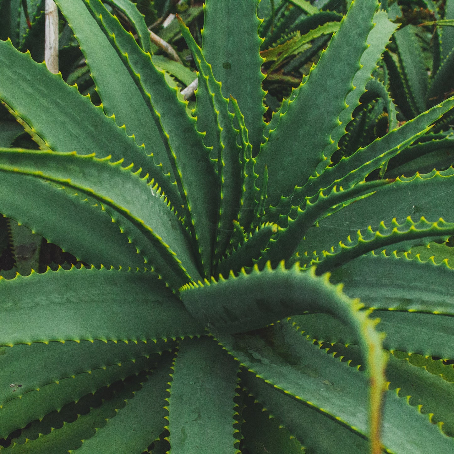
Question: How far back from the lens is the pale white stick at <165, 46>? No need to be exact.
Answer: Estimated at 121 cm.

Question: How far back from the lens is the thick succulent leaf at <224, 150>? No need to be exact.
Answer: Estimated at 81 cm.

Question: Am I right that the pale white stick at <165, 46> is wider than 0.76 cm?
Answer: yes

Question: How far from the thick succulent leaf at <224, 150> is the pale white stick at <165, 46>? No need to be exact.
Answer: 50 cm or so.

